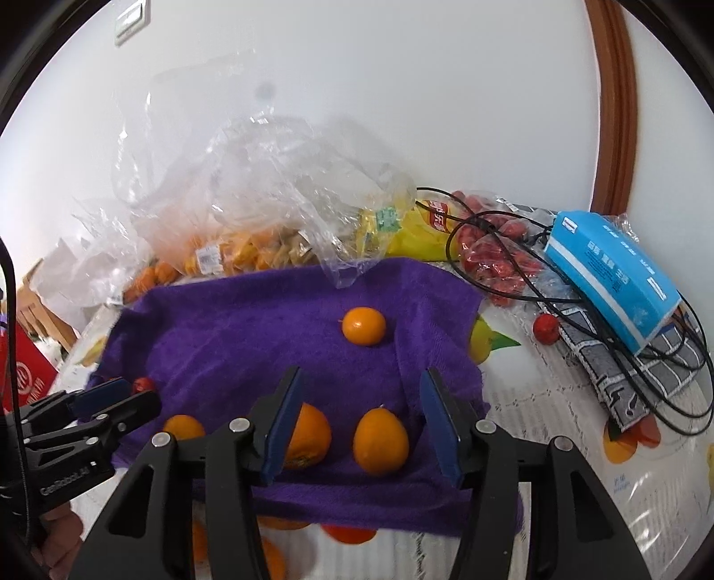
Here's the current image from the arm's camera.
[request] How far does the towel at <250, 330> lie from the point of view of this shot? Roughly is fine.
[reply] approx. 26 cm
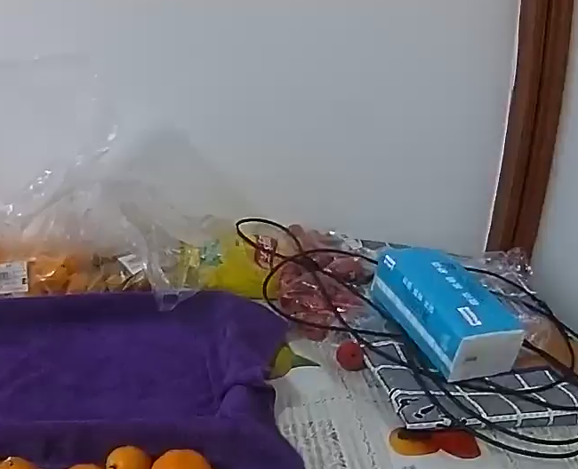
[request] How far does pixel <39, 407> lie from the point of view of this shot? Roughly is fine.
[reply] approx. 42 cm
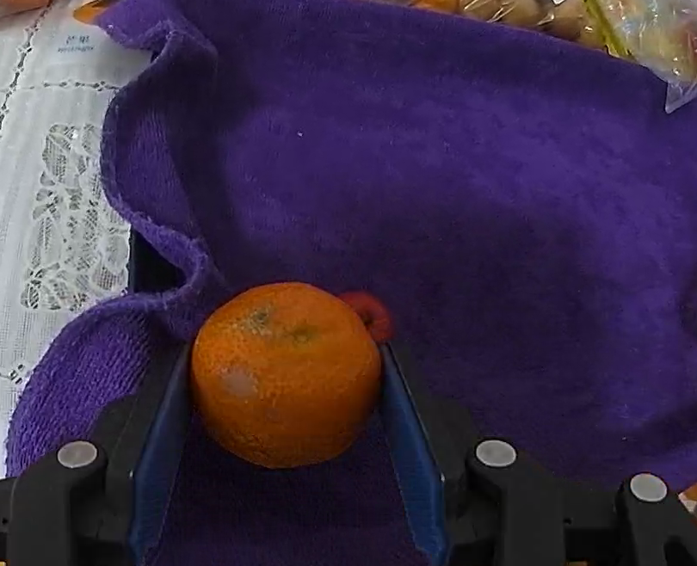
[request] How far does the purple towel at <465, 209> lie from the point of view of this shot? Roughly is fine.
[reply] approx. 21 cm
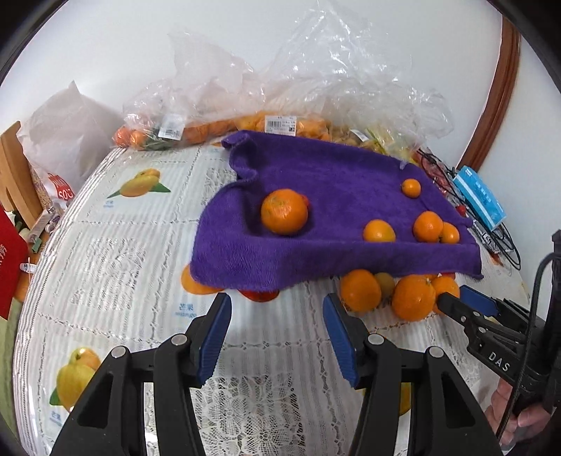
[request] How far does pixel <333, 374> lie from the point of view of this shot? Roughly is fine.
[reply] approx. 13 cm
